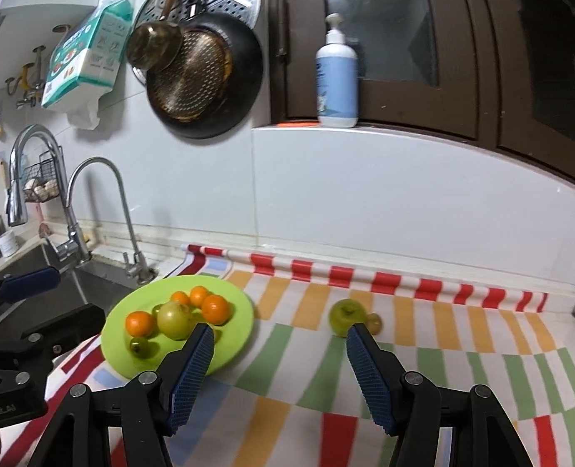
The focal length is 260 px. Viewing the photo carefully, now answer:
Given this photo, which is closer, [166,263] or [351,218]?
[351,218]

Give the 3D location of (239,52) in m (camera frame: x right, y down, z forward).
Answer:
(-0.064, -0.259, 0.295)

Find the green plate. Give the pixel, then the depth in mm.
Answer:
(235, 338), 288 mm

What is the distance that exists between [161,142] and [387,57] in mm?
433

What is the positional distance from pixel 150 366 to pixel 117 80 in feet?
1.844

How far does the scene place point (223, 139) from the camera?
397 mm

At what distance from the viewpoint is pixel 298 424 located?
0.645 ft

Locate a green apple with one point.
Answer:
(346, 315)

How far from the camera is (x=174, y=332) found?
0.276 m

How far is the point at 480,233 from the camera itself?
0.325m

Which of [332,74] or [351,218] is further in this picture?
[351,218]

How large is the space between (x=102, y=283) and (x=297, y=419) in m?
0.486

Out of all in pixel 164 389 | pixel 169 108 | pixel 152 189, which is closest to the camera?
pixel 164 389

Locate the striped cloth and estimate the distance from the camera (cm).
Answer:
[430, 361], 25.6 cm

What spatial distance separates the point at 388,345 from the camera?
290mm

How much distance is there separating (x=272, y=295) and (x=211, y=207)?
0.644ft

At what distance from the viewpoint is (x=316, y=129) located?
35.1cm

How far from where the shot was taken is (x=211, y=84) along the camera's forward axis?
318 millimetres

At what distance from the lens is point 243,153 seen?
0.398 meters

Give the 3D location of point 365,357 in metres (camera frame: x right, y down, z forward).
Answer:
(0.031, 0.048, 0.089)
